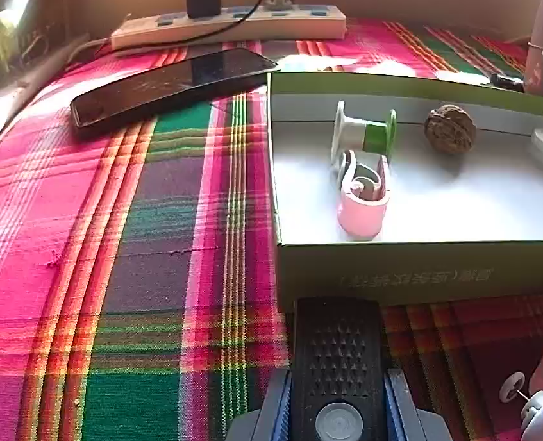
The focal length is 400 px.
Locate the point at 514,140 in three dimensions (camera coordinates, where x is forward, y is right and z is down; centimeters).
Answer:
(24.3, 17.1, -6.4)

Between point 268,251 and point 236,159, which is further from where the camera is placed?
point 236,159

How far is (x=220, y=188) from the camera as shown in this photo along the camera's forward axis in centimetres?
20.4

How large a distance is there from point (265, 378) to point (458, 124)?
0.176 meters

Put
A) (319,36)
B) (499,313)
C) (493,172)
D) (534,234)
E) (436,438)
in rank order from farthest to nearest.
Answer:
1. (319,36)
2. (493,172)
3. (534,234)
4. (499,313)
5. (436,438)

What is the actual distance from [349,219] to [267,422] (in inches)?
3.97

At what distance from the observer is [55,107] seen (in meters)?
0.301

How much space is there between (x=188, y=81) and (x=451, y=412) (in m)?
0.272

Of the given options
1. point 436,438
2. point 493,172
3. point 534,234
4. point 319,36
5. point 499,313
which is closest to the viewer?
point 436,438

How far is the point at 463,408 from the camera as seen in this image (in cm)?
11.3

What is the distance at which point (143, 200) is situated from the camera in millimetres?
199

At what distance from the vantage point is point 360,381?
0.342 ft

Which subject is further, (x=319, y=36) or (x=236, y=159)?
(x=319, y=36)

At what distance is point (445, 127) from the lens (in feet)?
0.682

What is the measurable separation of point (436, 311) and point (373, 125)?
9.9 cm

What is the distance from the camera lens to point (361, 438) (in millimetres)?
92

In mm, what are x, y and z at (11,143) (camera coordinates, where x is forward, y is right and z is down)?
(264, -210, -69)

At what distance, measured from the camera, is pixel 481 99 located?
0.773 ft

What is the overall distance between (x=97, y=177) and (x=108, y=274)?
7.8 cm

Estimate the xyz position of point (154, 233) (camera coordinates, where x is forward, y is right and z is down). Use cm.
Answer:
(18.1, -5.5, 0.5)

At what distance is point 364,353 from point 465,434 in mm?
48

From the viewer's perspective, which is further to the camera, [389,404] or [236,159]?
[236,159]

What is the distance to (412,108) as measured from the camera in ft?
0.790
